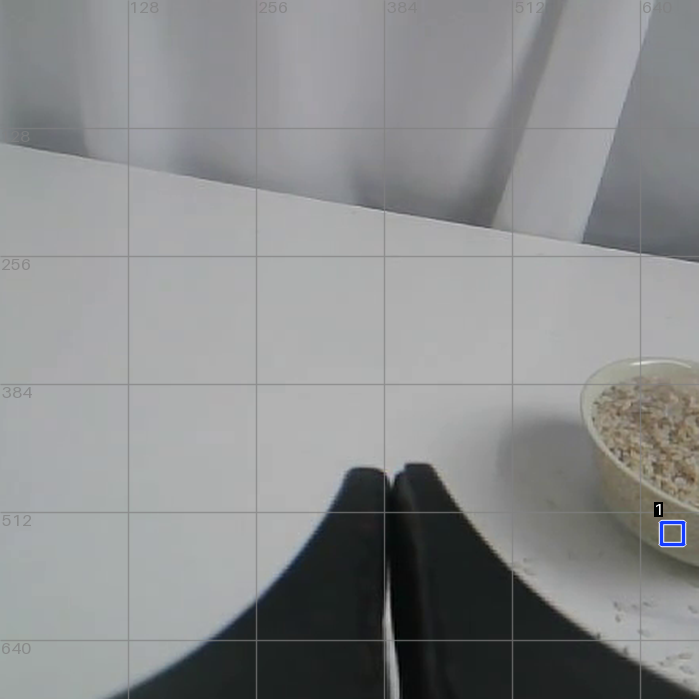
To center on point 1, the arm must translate right.
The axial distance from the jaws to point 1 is 192 millimeters.
